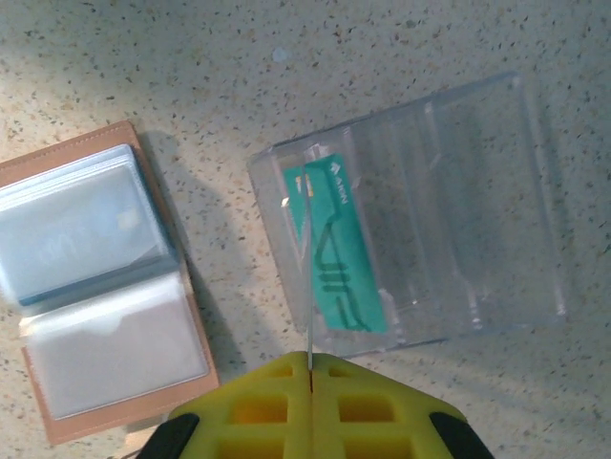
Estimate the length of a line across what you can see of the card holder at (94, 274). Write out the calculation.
Actual size ≈ 15.9 cm
Opposite edges: (52, 147), (139, 420)
Apparent size = √((139 − 52)² + (420 − 147)²) = 287 px
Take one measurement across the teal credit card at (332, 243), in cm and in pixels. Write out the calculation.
Actual size ≈ 8.4 cm
Opposite edges: (310, 161), (355, 329)
Apparent size = √((355 − 310)² + (329 − 161)²) = 174 px
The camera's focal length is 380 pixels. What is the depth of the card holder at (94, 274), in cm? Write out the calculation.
Depth = focal length × actual size / apparent size = 380 × 15.9 / 287 = 21.1 cm
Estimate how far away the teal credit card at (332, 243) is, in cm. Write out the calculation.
Depth = focal length × actual size / apparent size = 380 × 8.4 / 174 = 18.3 cm
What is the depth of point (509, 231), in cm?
21.2
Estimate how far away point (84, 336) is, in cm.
20.6
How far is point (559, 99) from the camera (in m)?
0.20
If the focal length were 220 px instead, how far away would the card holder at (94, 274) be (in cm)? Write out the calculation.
Depth = focal length × actual size / apparent size = 220 × 15.9 / 287 = 12.2 cm
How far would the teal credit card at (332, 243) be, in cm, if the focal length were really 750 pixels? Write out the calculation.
Depth = focal length × actual size / apparent size = 750 × 8.4 / 174 = 36.2 cm
